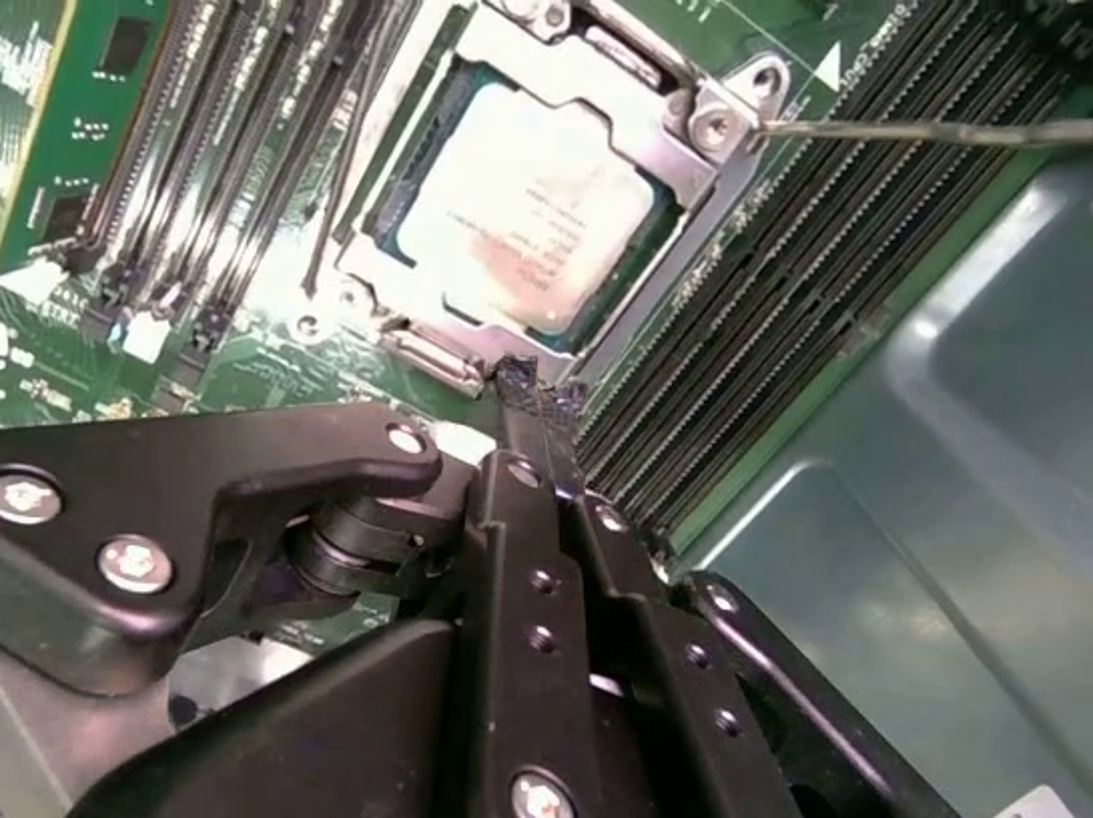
Input: gripper aperture needed for the chip at (526, 215)?
[A] 0.24 metres
[B] 0.14 metres
[C] 0.08 metres
[D] 0.04 metres
Output: D
Input: What depth would a depth sensor at the camera report for the chip at (526, 215)?
[A] 0.16 metres
[B] 0.11 metres
Output: A
